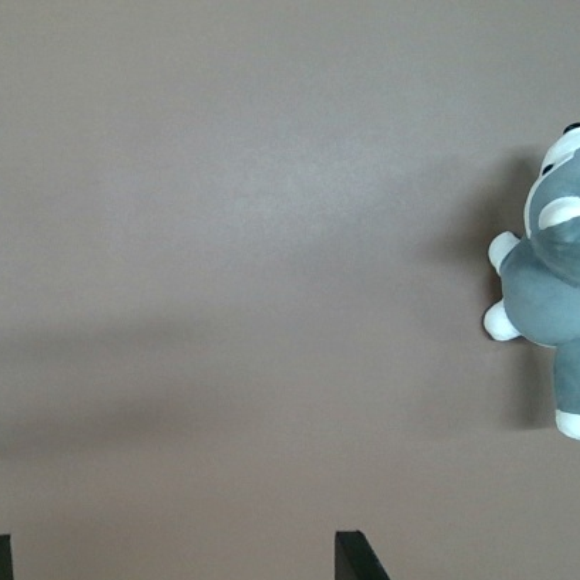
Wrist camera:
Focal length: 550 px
sideways alignment to the husky ... Right by 312 millimetres
required vertical TCP shift to the husky, wrist frame ... Up by 91 millimetres
TCP to the husky along tool axis ... 290 millimetres
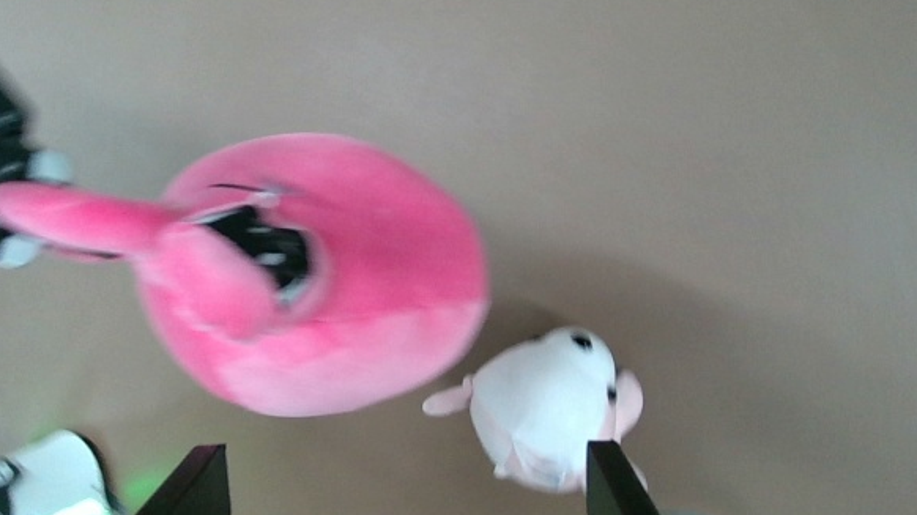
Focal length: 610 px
sideways alignment to the pale plush ... Right by 77 millimetres
TCP to the pale plush along tool axis ... 223 millimetres
